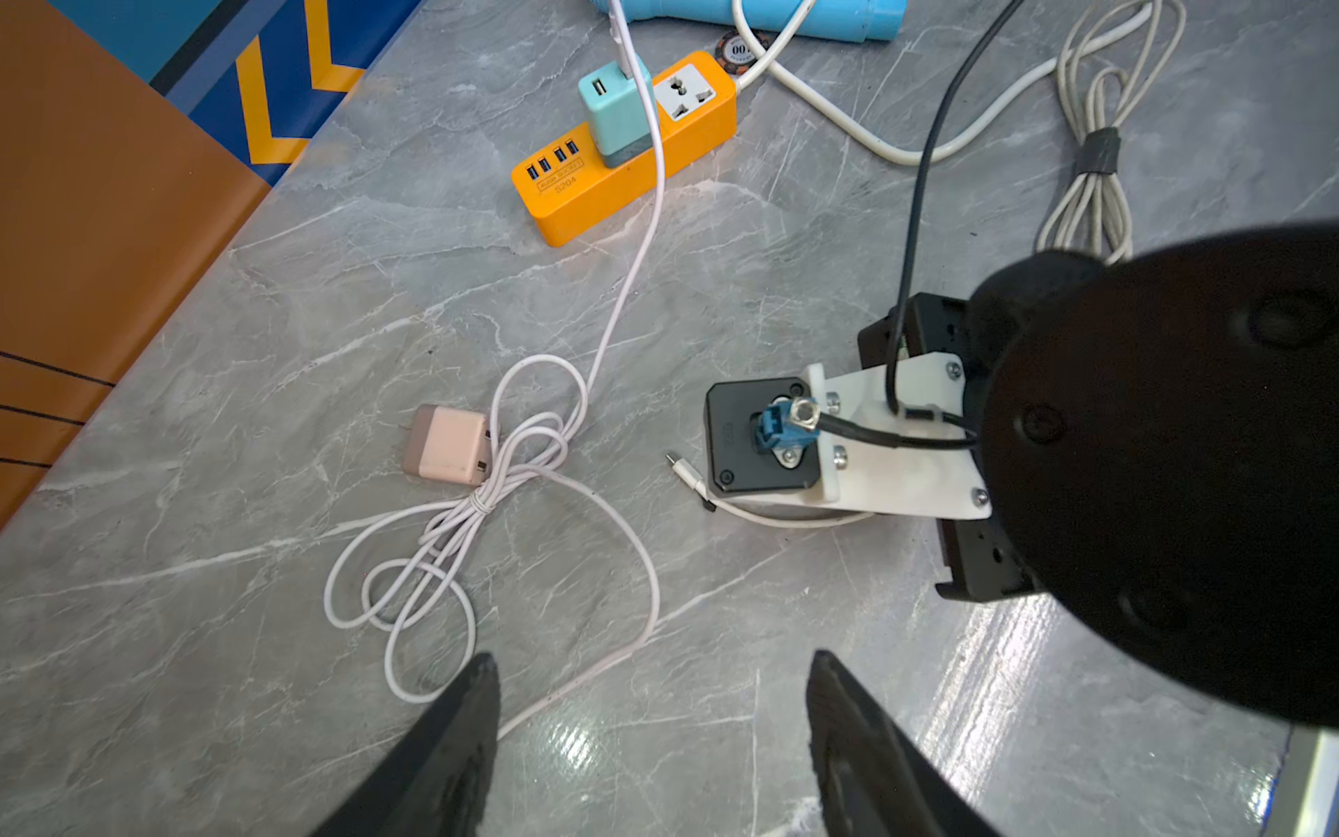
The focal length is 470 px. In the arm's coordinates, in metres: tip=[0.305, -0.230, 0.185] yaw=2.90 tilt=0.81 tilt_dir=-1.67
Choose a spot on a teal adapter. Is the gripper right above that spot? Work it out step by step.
Teal adapter: at (616, 117)
Where the gripper would land: (704, 616)
Error right in the picture ≈ -0.037 m
Error up in the picture ≈ 0.259 m
Picture right, in the arm's axes = (cos(yaw), sin(yaw)) = (cos(2.90), sin(2.90)) = (-0.971, 0.239)
Picture up, in the arm's axes = (-sin(yaw), cos(yaw)) = (-0.239, -0.971)
Move = error right × picture right + error up × picture up = -0.037 × (-0.971, 0.239) + 0.259 × (-0.239, -0.971) = (-0.026, -0.260) m
New position = tip + move = (0.305, -0.230) + (-0.026, -0.260) = (0.279, -0.490) m
Distance to move = √((-0.026)² + (-0.260)²) = 0.261 m
Lined up (within 0.02 m)? 0.261 ≥ 0.02, so no
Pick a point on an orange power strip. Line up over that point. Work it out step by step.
Orange power strip: at (565, 181)
Where the gripper would land: (704, 616)
Error right in the picture ≈ -0.080 m
Error up in the picture ≈ 0.252 m
Picture right, in the arm's axes = (cos(yaw), sin(yaw)) = (cos(2.90), sin(2.90)) = (-0.971, 0.239)
Picture up, in the arm's axes = (-sin(yaw), cos(yaw)) = (-0.239, -0.971)
Move = error right × picture right + error up × picture up = -0.080 × (-0.971, 0.239) + 0.252 × (-0.239, -0.971) = (0.017, -0.264) m
New position = tip + move = (0.305, -0.230) + (0.017, -0.264) = (0.322, -0.494) m
Distance to move = √(0.017² + (-0.264)²) = 0.265 m
Lined up to begin with (within 0.02 m)? 0.265 ≥ 0.02, so no
